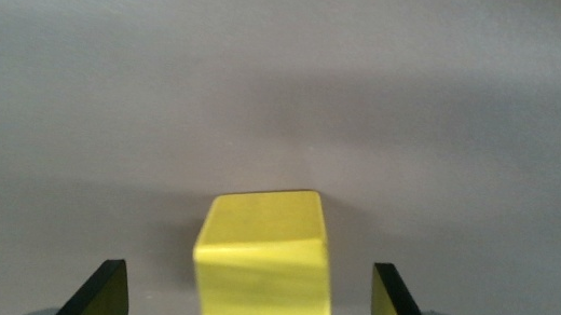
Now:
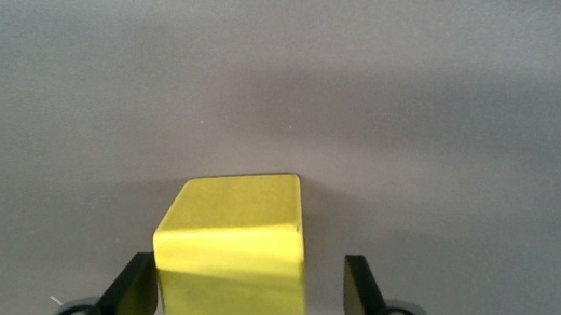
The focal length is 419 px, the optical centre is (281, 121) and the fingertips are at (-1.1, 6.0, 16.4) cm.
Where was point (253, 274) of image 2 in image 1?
[283, 283]
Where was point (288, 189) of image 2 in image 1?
[311, 205]
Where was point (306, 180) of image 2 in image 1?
[327, 195]
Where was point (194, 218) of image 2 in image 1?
[230, 233]
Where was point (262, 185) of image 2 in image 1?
[287, 201]
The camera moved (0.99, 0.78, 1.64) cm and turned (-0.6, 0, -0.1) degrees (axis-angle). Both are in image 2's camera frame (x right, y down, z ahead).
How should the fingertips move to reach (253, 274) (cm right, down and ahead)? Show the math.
Match in image 1: (283, 283)
Lens distortion: small
Corrected for the turn = (283, 283) rotated by (0.6, 0, 0.1) degrees = (283, 278)
Parallax in x = 283 - 253 = 30 px
Pixels from centre = 283 - 281 = 2 px
Depth = (focal length * move right - pixels from centre * move ahead) / parallax = (419 * 0.99 - 2 * 1.64) / 30 = (414.81 - 3.28) / 30 = 411.53 / 30 = 13.7 cm
Right of the camera = (x - centre x) * depth / focal length = (253 - 281) * 13.7 / 419 = -0.9 cm
Down from the camera = (y - centre y) * depth / focal length = (274 - 121) * 13.7 / 419 = 5.0 cm
From the fingertips = (right, down, depth) - fingertips = (-0.9, 5.0, 13.7) - (-1.1, 6.0, 16.4) = (0.2, -1.0, -2.7) cm
Between the fingers? maybe
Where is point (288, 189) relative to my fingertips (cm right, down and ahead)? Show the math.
Match in image 1: (311, 205)
Lens distortion: small
Corrected for the turn = (311, 205) rotated by (0.6, 0, 0.1) degrees = (311, 200)
Parallax in x = 311 - 288 = 23 px
Pixels from centre = 311 - 281 = 30 px
Depth = (focal length * move right - pixels from centre * move ahead) / parallax = (419 * 0.99 - 30 * 1.64) / 23 = (414.81 - 49.2) / 23 = 365.61 / 23 = 15.9 cm
Right of the camera = (x - centre x) * depth / focal length = (288 - 281) * 15.9 / 419 = 0.3 cm
Down from the camera = (y - centre y) * depth / focal length = (189 - 121) * 15.9 / 419 = 2.6 cm
From the fingertips = (right, down, depth) - fingertips = (0.3, 2.6, 15.9) - (-1.1, 6.0, 16.4) = (1.4, -3.4, -0.5) cm
Between the fingers? no
